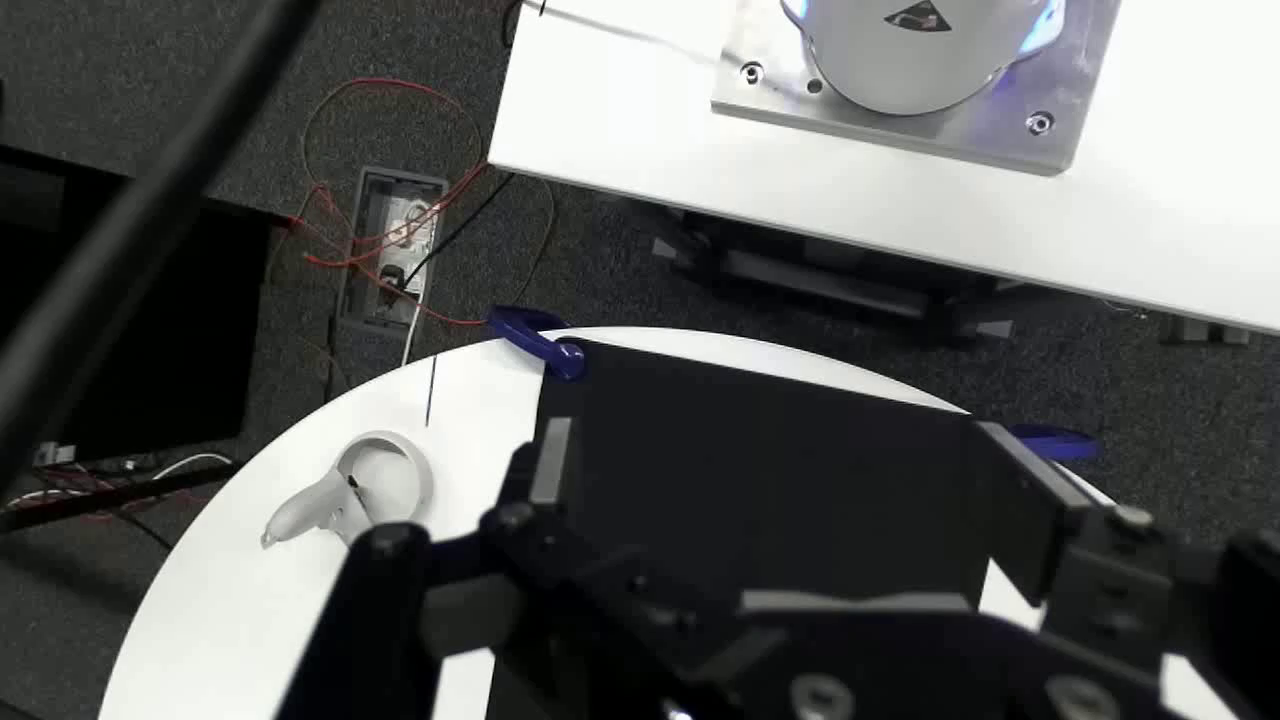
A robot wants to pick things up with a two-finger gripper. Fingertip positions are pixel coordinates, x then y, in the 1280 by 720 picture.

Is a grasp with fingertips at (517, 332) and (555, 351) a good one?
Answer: No

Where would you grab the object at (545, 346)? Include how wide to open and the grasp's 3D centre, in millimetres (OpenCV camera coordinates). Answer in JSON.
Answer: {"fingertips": [[524, 360], [548, 323]], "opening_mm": 39, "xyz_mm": [-80, -15, 586]}

